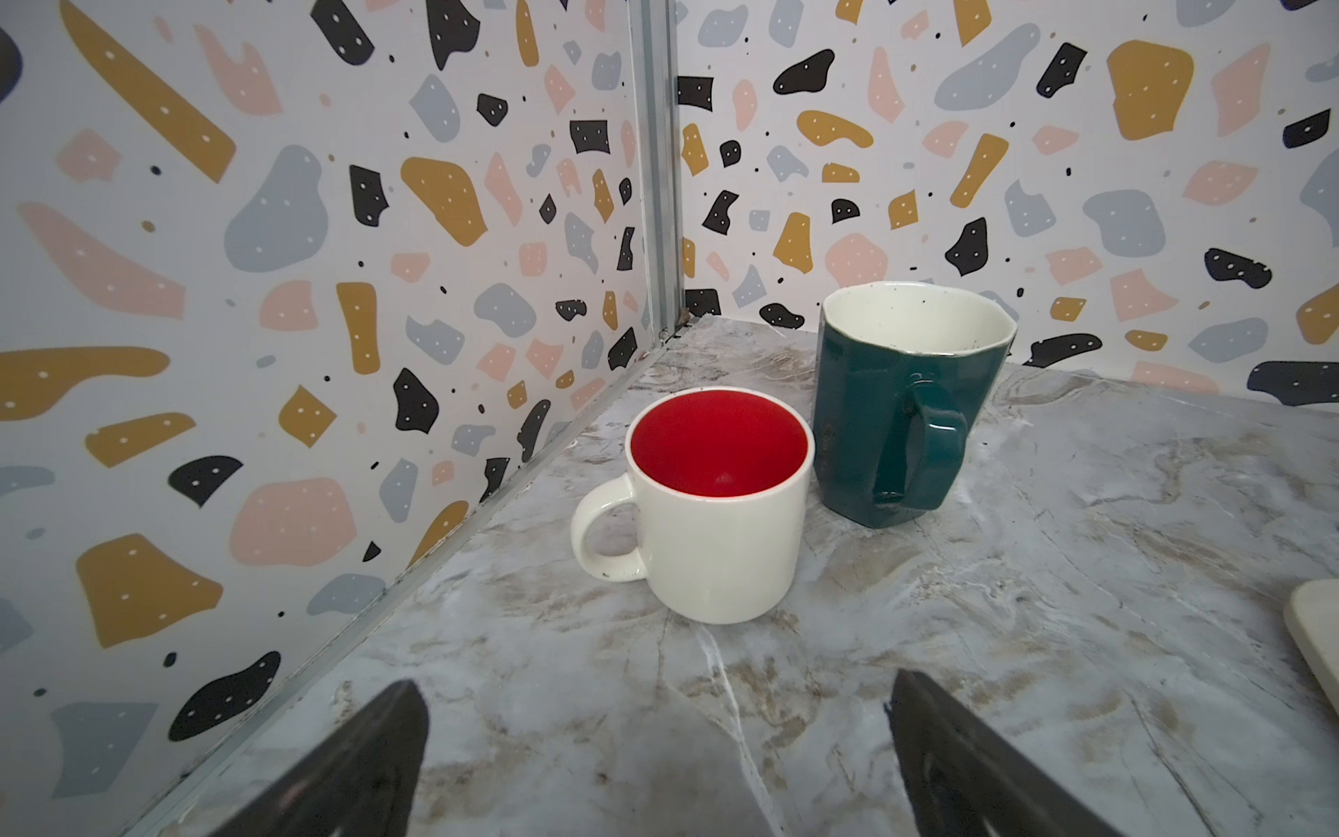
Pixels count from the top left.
<question>Is the width of the red-lined mug at <718, 446> smaller than 200 millimeters?</question>
<answer>Yes.</answer>
<question>How should the dark green mug at <881, 431> be displaced, using the camera's left/right, up/down and forward/back directions, so that it sits where the red-lined mug at <718, 446> is?</question>
<answer>73 millimeters to the left, 7 millimeters down and 31 millimeters forward.</answer>
